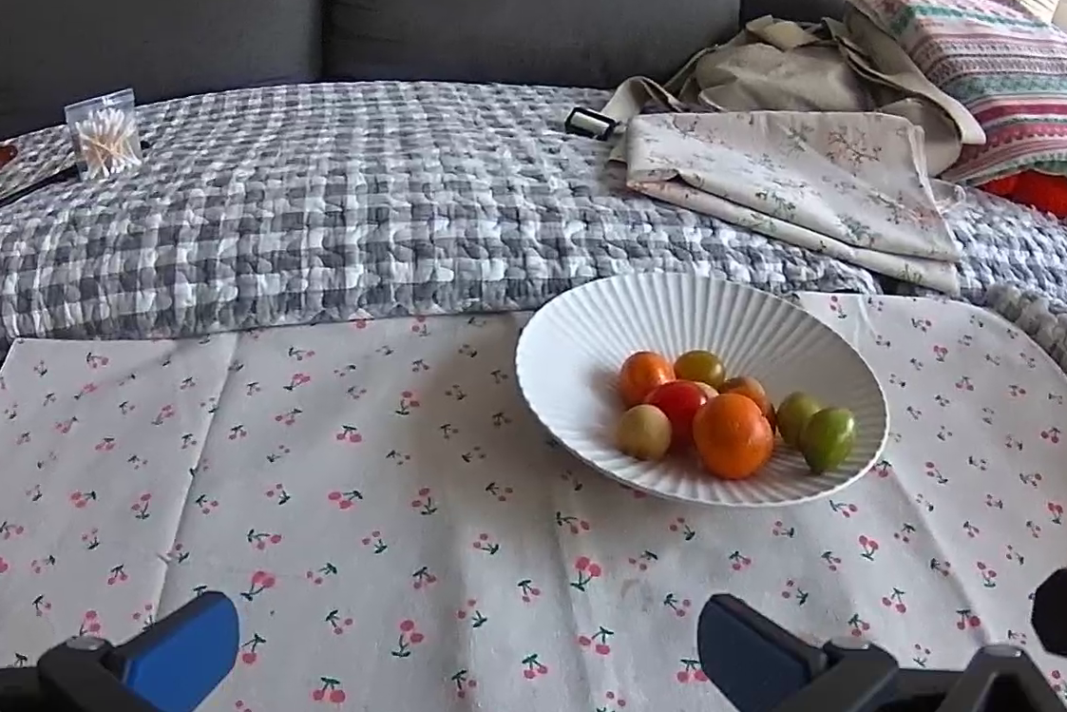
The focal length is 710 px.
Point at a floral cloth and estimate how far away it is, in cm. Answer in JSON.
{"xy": [822, 182], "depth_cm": 57.7}
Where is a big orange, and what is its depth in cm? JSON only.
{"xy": [733, 434], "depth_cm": 32.1}
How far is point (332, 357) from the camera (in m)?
0.459
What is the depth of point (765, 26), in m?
0.744
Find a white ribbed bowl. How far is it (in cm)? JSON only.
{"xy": [574, 345], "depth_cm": 41.9}
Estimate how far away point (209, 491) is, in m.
0.365
